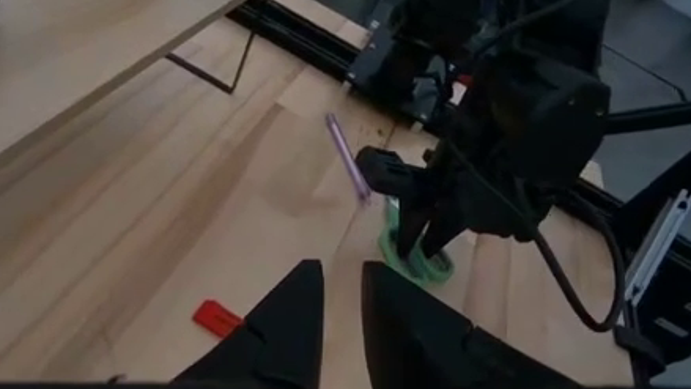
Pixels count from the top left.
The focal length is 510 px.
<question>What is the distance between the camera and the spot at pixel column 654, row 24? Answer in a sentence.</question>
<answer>The camera is separated from the spot at pixel column 654, row 24 by 498.8 cm.</answer>
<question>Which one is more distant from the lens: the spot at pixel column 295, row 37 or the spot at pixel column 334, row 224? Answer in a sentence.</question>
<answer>From the camera's viewpoint, the farther of the spot at pixel column 295, row 37 and the spot at pixel column 334, row 224 is the spot at pixel column 295, row 37.</answer>
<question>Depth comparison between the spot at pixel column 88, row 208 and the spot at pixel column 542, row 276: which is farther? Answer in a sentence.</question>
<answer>Of the two, the spot at pixel column 88, row 208 and the spot at pixel column 542, row 276, the farther is the spot at pixel column 542, row 276.</answer>
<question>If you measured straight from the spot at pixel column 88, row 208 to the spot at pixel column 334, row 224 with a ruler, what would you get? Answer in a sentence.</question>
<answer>In the real scene, the spot at pixel column 88, row 208 and the spot at pixel column 334, row 224 are separated by 23.2 cm, point to point.</answer>
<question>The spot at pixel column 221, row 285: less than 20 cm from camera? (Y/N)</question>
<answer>N</answer>
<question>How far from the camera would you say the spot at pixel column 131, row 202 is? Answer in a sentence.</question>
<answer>The spot at pixel column 131, row 202 has a depth from the camera of 42.3 cm.</answer>
